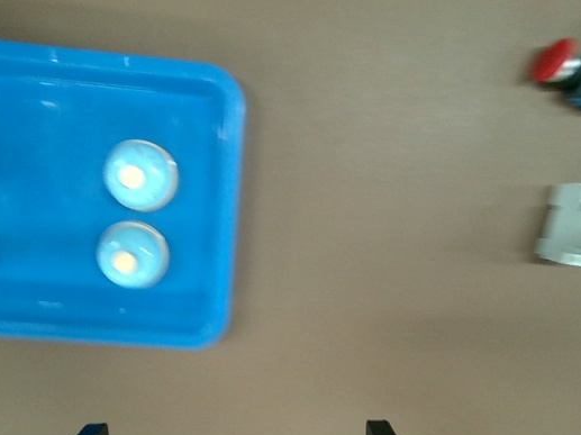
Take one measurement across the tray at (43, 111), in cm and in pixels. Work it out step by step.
Actual span: about 26.4 cm
Edges: (54, 338), (76, 49)
Span in the image = sqrt((76 - 54)^2 + (338 - 49)^2) = 290 px
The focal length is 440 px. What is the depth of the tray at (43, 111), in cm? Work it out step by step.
Depth = focal length * actual span / span in the image = 440 * 26.4 / 290 = 40.1 cm
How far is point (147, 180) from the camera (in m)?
0.377
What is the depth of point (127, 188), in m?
0.377
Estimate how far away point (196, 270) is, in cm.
44.1
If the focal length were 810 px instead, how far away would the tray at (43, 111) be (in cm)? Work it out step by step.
Depth = focal length * actual span / span in the image = 810 * 26.4 / 290 = 73.7 cm
